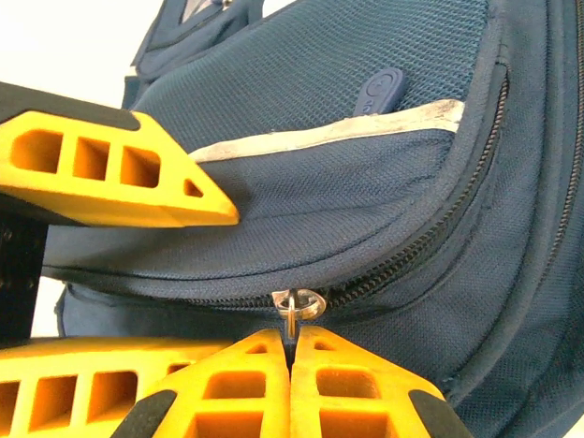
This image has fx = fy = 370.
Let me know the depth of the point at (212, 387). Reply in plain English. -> In this image, the depth of the point at (212, 387) is roughly 70 mm.
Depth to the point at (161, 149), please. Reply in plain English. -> Measured from the camera, the point at (161, 149) is 95 mm away.
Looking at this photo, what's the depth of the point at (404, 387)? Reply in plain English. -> The camera sees the point at (404, 387) at a depth of 64 mm.
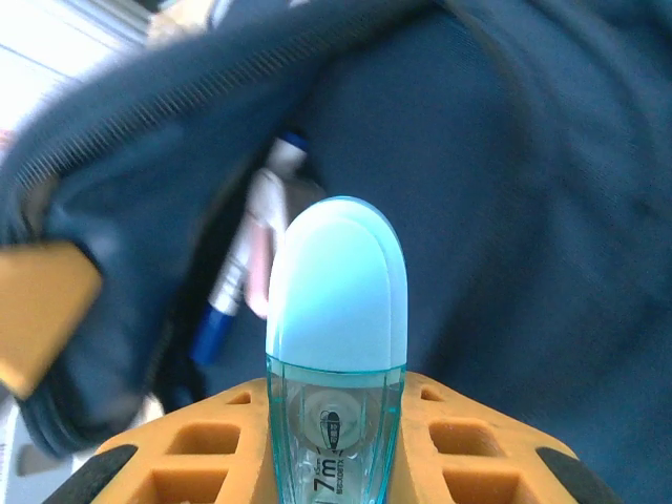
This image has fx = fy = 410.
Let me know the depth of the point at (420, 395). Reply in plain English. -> In this image, the depth of the point at (420, 395) is roughly 82 mm.
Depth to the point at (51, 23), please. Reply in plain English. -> Measured from the camera, the point at (51, 23) is 546 mm away.
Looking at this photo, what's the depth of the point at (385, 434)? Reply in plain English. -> The camera sees the point at (385, 434) at a depth of 77 mm.
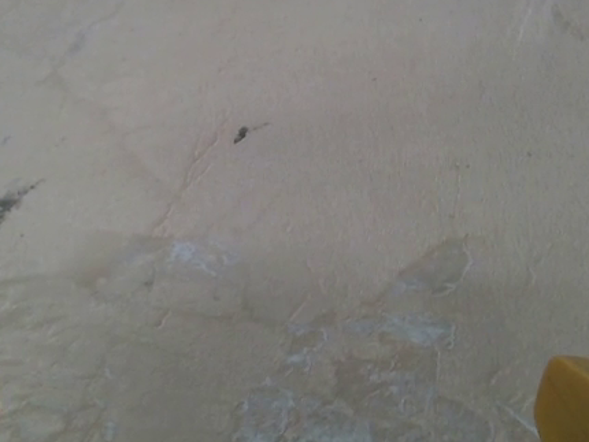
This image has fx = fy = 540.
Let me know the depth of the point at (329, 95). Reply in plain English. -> In this image, the depth of the point at (329, 95) is roughly 215 mm.
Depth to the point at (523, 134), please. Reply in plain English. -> Measured from the camera, the point at (523, 134) is 201 mm away.
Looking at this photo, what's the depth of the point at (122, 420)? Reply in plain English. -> The camera sees the point at (122, 420) at a depth of 147 mm.
